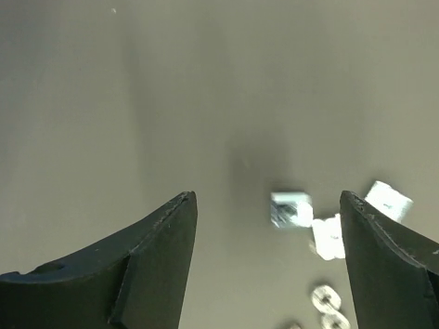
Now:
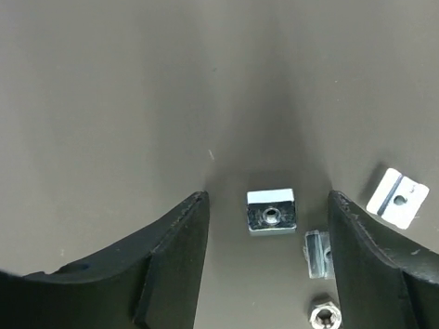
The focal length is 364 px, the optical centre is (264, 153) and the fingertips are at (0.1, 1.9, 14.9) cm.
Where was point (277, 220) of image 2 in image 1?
[295, 217]
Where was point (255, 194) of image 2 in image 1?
[278, 194]
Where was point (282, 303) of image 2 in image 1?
[285, 287]
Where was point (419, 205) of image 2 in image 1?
[403, 213]
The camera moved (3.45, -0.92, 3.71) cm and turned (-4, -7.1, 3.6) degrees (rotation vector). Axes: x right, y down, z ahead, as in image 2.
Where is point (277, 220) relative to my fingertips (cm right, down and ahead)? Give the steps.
In image 1: (295, 217)
Lens distortion: small
Corrected for the turn = (295, 217) rotated by (4, 7.1, -3.6) degrees = (344, 189)
Parallax in x = 344 - 277 = 67 px
Pixels from centre = 344 - 264 = 80 px
Depth = (focal length * move right - pixels from centre * move ahead) / parallax = (364 * 3.45 - 80 * 3.71) / 67 = (1255.8 - 296.8) / 67 = 959 / 67 = 14.3 cm
Right of the camera = (x - centre x) * depth / focal length = (277 - 264) * 14.3 / 364 = 0.5 cm
Down from the camera = (y - centre y) * depth / focal length = (220 - 153) * 14.3 / 364 = 2.6 cm
Offset = (right, down, depth) - fingertips = (0.5, 2.6, 14.3) - (0.1, 1.9, 14.9) = (0.4, 0.7, -0.6) cm
Would the fingertips close on that exact spot? yes
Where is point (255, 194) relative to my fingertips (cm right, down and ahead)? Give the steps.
In image 1: (278, 194)
Lens distortion: small
Corrected for the turn = (278, 194) rotated by (4, 7.1, -3.6) degrees = (325, 166)
Parallax in x = 325 - 255 = 70 px
Pixels from centre = 325 - 264 = 61 px
Depth = (focal length * move right - pixels from centre * move ahead) / parallax = (364 * 3.45 - 61 * 3.71) / 70 = (1255.8 - 226.31) / 70 = 1029.49 / 70 = 14.7 cm
Right of the camera = (x - centre x) * depth / focal length = (255 - 264) * 14.7 / 364 = -0.4 cm
Down from the camera = (y - centre y) * depth / focal length = (194 - 153) * 14.7 / 364 = 1.7 cm
Offset = (right, down, depth) - fingertips = (-0.4, 1.7, 14.7) - (0.1, 1.9, 14.9) = (-0.5, -0.2, -0.2) cm
Would the fingertips close on that exact spot? yes
